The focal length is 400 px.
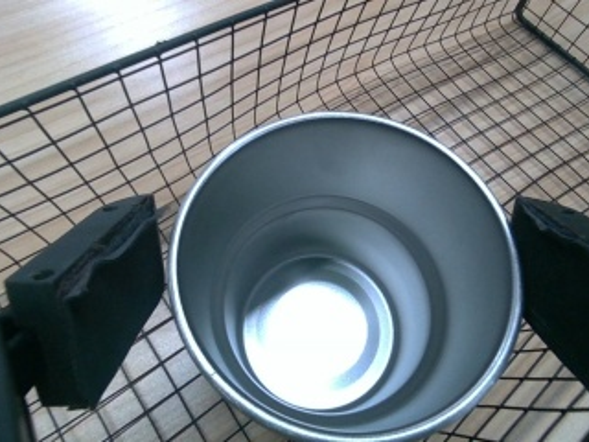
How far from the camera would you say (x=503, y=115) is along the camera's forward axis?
0.22m

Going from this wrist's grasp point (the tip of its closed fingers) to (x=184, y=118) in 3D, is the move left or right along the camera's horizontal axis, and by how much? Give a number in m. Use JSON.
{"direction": "left", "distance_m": 0.071}

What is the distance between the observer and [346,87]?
0.740ft

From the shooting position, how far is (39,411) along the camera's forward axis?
0.480 feet

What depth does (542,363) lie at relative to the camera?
0.17 m

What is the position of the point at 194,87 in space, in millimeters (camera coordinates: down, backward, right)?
(-73, -218, -54)

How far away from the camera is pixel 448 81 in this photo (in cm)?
23.2

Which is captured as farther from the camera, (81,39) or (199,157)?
(81,39)

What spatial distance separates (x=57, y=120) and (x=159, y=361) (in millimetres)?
135

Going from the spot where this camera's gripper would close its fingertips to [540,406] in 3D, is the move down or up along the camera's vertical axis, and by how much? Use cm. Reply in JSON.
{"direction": "down", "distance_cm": 6.8}

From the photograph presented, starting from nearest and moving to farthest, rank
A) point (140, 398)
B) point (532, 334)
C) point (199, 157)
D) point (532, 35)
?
point (140, 398), point (532, 334), point (199, 157), point (532, 35)

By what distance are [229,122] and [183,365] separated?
0.384 ft

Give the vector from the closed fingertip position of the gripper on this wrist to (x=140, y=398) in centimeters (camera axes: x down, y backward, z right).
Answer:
(6.0, -3.8, -7.1)

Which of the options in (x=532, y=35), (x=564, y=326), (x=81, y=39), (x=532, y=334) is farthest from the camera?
(x=532, y=35)

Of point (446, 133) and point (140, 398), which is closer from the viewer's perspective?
point (140, 398)

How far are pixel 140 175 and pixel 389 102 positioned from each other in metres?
0.14

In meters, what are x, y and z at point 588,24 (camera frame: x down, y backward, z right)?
(-0.123, -0.242, 0.184)

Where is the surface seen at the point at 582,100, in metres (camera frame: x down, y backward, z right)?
(-0.073, -0.234, 0.175)

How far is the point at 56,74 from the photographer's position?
0.22 meters

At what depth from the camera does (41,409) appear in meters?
0.15

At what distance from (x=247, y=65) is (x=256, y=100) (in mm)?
42

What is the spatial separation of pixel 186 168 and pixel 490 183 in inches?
6.09

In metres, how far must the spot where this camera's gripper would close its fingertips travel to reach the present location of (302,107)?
0.13

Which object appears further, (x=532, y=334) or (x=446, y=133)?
(x=446, y=133)

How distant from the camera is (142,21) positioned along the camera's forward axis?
0.24 metres

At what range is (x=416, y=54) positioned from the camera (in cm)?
24.1

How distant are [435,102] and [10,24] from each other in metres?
0.25
